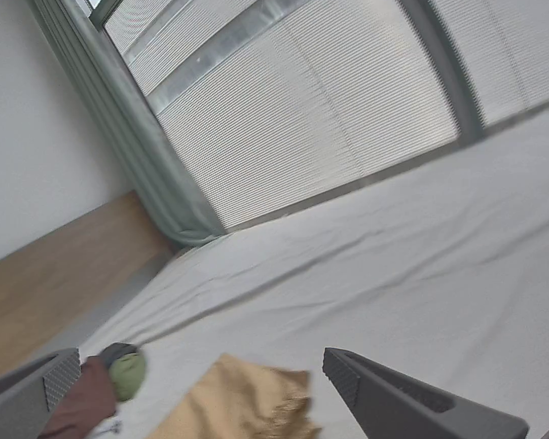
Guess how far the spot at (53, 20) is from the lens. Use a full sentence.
The camera is separated from the spot at (53, 20) by 101.6 centimeters.

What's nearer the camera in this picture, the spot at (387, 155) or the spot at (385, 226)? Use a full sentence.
Between the spot at (385, 226) and the spot at (387, 155), the nearer to the camera turns out to be the spot at (385, 226).

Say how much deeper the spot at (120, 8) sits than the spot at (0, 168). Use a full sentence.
From the camera, the spot at (120, 8) is more distant than the spot at (0, 168) by 38.0 centimeters.

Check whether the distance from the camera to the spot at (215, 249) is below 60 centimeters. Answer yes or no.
No

